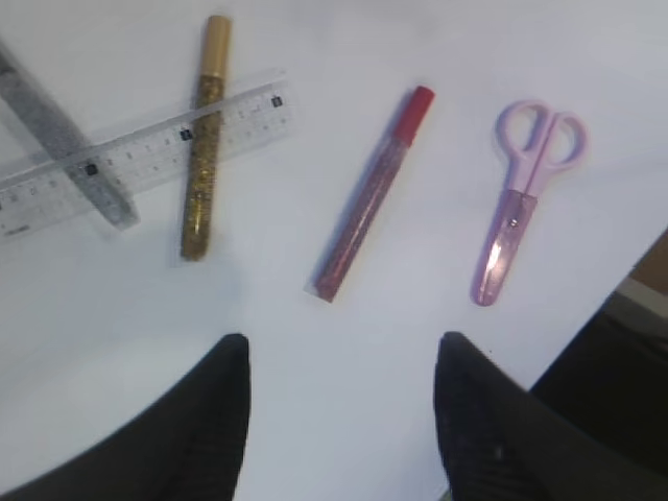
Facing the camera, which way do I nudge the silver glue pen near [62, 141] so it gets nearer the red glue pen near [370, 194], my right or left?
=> Left.
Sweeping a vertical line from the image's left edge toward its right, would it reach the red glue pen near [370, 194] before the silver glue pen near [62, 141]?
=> No.
